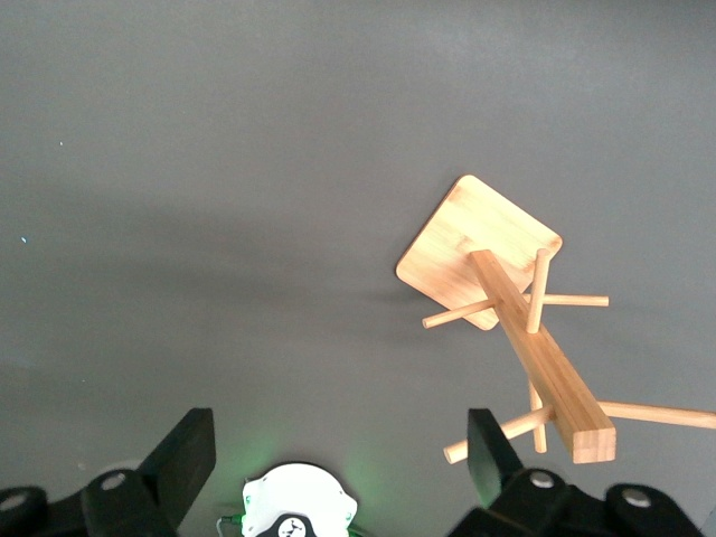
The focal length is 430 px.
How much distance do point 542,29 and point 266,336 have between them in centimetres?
51.1

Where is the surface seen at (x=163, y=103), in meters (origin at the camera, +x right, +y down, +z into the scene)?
(-0.237, -0.200, 0.516)

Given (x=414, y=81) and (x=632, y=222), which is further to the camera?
(x=632, y=222)

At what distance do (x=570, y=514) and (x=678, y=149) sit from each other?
0.566 meters

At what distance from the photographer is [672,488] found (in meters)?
0.686

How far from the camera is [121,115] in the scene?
20.59 inches

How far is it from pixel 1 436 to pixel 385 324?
65.3cm

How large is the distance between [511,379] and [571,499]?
0.561 metres

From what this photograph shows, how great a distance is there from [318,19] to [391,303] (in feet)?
1.165

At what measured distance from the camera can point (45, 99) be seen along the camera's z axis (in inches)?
20.45

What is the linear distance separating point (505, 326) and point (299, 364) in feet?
1.087

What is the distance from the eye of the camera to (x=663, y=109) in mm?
496

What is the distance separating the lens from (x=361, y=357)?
622 millimetres

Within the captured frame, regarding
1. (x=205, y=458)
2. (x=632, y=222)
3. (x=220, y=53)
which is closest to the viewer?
(x=205, y=458)

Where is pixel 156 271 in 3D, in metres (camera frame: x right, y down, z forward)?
(-0.281, 0.002, 0.589)

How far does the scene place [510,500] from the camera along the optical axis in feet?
0.323

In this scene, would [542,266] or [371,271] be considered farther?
[371,271]

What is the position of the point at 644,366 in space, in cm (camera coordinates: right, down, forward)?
(40.3, 13.7, 61.0)

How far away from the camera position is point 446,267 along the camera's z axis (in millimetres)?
560

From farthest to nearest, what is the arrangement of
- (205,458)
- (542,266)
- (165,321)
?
(165,321) → (542,266) → (205,458)

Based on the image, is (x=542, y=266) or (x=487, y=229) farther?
(x=487, y=229)

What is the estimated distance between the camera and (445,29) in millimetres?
478

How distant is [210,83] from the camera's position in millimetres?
507
